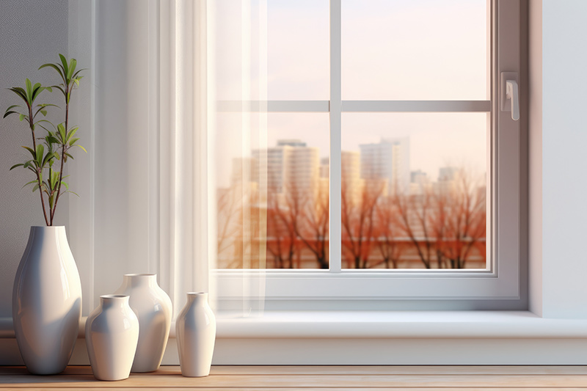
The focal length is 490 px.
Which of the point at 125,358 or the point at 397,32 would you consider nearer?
the point at 125,358

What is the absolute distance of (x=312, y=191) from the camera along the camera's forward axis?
3439 mm

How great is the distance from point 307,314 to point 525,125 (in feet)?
2.84

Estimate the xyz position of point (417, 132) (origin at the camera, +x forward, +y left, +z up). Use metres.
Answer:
(3.47, -0.89, 0.45)

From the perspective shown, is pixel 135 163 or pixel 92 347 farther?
pixel 135 163

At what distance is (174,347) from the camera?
1298mm

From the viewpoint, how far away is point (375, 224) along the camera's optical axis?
3.61 metres

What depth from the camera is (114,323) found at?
1.10m

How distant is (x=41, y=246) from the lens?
117cm

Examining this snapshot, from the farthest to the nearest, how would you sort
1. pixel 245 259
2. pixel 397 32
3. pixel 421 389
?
pixel 397 32 > pixel 245 259 > pixel 421 389

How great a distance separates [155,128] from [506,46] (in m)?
1.07

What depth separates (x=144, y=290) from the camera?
1.20 meters

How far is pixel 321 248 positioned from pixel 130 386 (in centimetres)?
261

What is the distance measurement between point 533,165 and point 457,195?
220 cm

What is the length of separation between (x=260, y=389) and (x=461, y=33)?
115 inches

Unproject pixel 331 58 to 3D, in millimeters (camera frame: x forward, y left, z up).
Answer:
(1493, -116, 422)

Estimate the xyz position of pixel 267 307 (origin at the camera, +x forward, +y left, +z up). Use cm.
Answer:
(146, 8, -34)

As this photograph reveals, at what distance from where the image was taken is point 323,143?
340cm

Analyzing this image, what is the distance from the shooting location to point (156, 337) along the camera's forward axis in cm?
119

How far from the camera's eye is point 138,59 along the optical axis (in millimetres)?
1331

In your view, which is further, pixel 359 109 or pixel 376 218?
pixel 376 218

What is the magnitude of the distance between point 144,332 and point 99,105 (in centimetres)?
63

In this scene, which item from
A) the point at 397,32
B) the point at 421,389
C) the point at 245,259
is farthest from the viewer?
the point at 397,32
